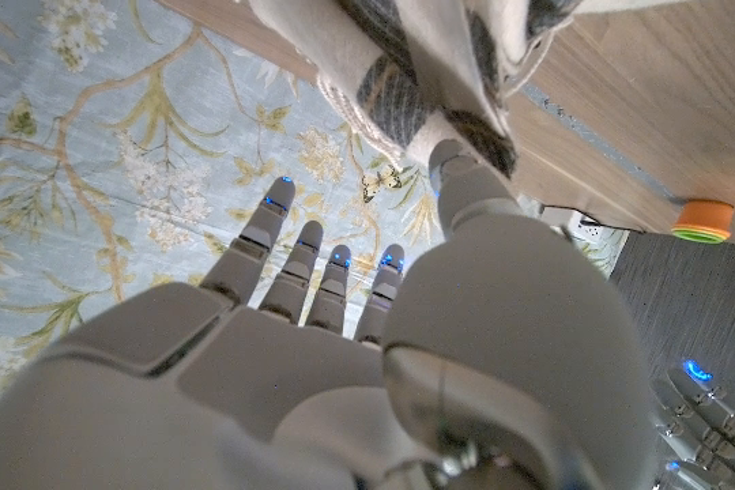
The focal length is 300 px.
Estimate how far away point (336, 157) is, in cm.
52.2
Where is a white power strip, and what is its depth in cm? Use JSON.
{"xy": [558, 217], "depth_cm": 72.0}
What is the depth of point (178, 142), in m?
0.43
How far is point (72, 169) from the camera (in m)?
0.39
